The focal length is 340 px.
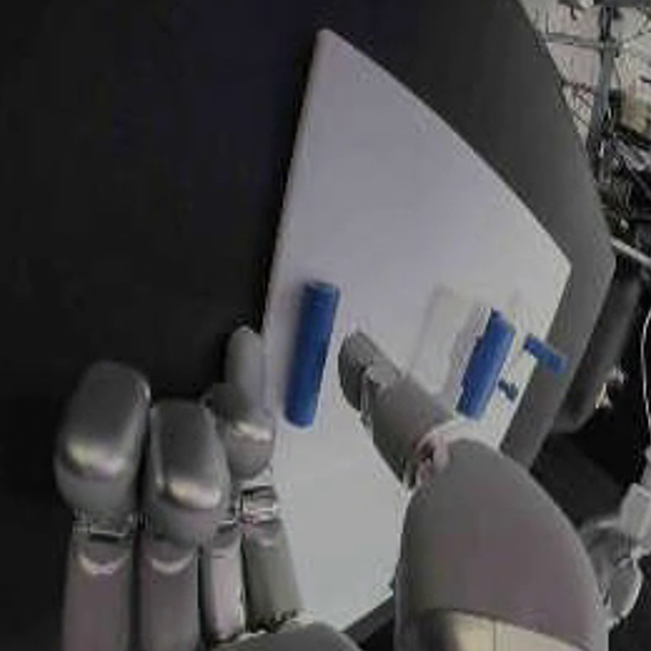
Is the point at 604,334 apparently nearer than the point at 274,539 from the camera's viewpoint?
No

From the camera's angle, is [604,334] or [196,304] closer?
[196,304]

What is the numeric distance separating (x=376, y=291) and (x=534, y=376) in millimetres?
361

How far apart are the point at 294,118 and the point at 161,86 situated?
4.8 centimetres

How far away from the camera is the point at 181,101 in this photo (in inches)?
3.81

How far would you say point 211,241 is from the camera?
11.8cm

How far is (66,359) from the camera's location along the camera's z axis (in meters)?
0.10

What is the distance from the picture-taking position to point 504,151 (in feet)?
0.67

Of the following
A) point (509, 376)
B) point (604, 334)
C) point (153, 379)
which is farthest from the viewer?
point (604, 334)

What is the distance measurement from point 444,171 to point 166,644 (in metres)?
0.20

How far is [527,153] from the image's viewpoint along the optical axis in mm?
221

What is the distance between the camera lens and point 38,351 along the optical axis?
0.09 m

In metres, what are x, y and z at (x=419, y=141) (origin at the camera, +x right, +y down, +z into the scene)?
(0.044, -0.071, 0.153)

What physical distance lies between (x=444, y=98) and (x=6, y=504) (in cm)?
24.5

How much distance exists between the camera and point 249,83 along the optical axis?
4.23 inches

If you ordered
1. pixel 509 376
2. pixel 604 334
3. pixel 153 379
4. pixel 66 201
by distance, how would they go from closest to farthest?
1. pixel 66 201
2. pixel 153 379
3. pixel 509 376
4. pixel 604 334

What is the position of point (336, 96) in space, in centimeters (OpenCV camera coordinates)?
(0.5, -7.1, 12.2)

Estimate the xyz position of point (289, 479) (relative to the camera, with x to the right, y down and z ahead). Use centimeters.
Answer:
(-1.9, 6.6, 17.1)

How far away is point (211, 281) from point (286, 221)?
33 mm

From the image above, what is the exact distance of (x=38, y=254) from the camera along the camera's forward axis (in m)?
0.08

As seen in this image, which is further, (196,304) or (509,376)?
(509,376)

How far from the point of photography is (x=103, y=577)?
6.0cm

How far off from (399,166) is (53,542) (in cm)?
20.5
